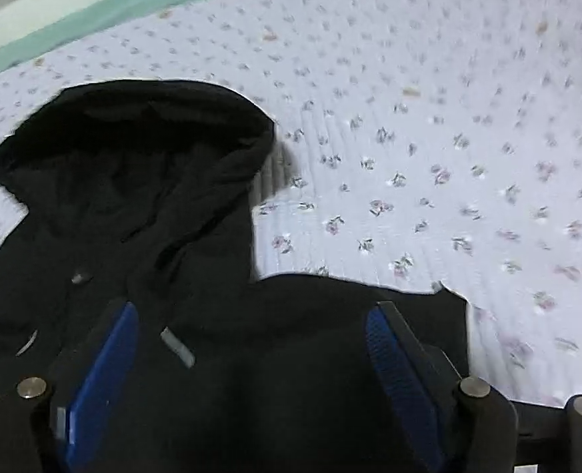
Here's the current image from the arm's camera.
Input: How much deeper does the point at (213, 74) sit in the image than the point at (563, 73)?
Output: That's about 11.1 cm.
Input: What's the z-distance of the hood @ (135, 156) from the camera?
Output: The depth is 34.1 cm.
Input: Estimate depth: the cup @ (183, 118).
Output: No cup in view, so I can't say.
